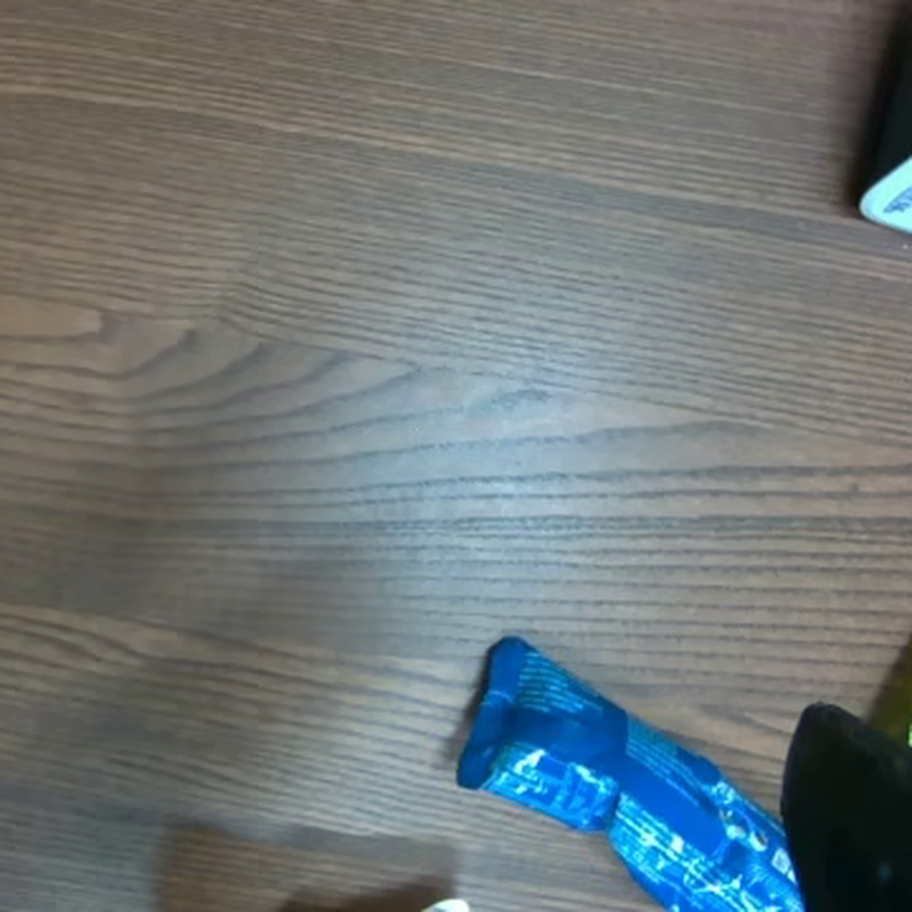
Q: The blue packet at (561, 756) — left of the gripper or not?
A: No.
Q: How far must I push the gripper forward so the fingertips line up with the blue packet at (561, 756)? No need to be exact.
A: 16 cm.
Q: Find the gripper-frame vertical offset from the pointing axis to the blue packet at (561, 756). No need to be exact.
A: Down: 16 cm.
